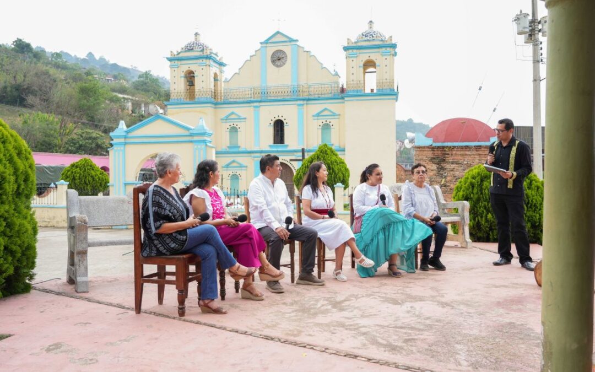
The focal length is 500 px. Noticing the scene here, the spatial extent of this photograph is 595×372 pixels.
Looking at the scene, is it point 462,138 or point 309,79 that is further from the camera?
point 309,79

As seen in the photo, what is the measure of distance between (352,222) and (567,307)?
4.63m

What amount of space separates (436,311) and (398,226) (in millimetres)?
1718

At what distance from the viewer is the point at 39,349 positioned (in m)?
3.22

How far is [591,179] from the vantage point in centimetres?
197

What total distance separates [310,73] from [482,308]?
23.9m

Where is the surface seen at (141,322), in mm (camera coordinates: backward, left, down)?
(-3850, 1202, 1055)

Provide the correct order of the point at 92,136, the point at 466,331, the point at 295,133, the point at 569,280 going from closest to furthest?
the point at 569,280
the point at 466,331
the point at 295,133
the point at 92,136

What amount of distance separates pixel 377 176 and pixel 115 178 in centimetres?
1596

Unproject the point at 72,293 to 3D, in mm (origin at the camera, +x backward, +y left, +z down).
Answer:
(-4977, 2242, 1073)

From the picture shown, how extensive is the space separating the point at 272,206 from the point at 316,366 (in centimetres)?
260

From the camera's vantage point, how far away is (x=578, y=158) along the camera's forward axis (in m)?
1.96

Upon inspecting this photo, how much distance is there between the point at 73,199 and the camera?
5375mm

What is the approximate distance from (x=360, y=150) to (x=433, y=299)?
2082 centimetres

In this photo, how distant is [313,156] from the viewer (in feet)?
57.8

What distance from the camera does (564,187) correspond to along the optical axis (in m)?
1.98

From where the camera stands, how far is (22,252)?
4.68m

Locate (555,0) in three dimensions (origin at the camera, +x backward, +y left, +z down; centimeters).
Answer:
(-196, -101, -73)

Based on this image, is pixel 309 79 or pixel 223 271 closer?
pixel 223 271

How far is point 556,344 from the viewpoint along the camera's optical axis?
6.70 ft

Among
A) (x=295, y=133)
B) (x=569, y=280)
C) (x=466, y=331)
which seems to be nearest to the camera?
(x=569, y=280)

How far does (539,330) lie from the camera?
3.54 metres

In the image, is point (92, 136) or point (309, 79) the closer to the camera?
point (309, 79)
